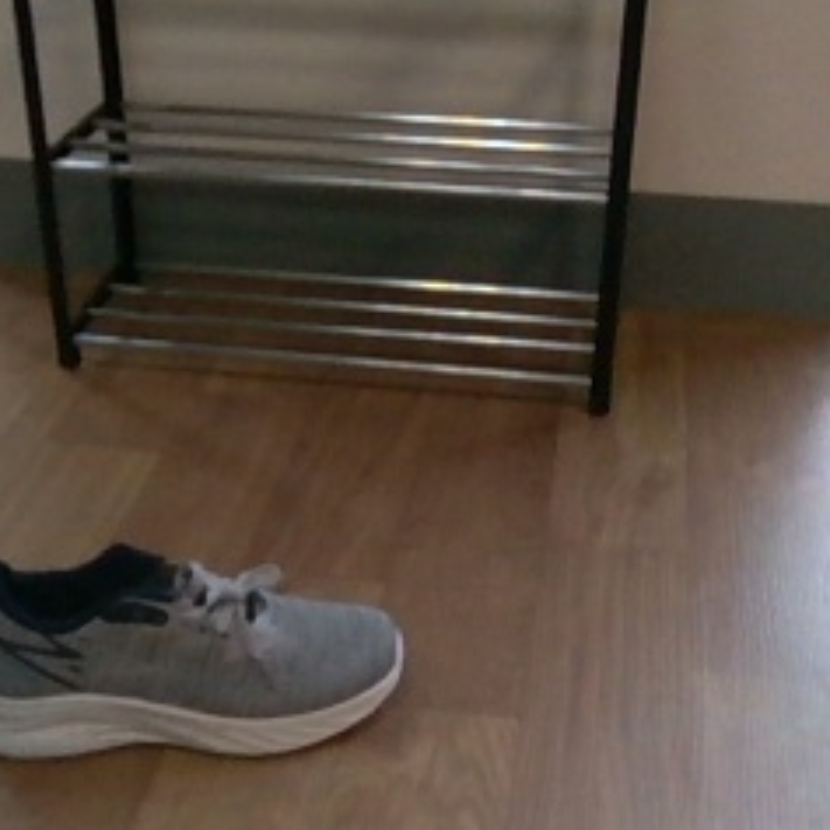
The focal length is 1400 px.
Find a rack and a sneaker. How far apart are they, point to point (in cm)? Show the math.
Rack: at (436, 327), depth ≈ 137.4 cm
Sneaker: at (131, 646), depth ≈ 82.9 cm
Gap in the image plane ≈ 34.3 cm
Depth gap = 137.4 − 82.9 = 54.5 cm
Total distance = √(gap in the image plane² + depth gap²) = √(34.3² + 54.5²) = 64.4 cm
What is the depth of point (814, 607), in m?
0.97
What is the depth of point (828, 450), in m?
1.16
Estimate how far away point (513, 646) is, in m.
0.93
